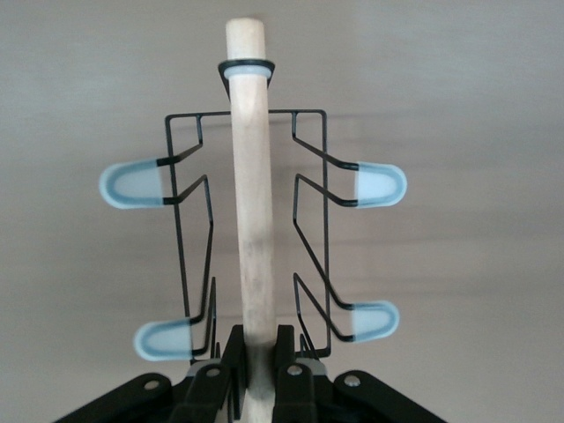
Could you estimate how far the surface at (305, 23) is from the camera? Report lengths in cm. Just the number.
33.6
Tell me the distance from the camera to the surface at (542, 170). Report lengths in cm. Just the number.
36.3
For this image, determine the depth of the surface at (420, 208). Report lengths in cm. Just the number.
38.5
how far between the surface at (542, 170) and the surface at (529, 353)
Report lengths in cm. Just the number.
23.8
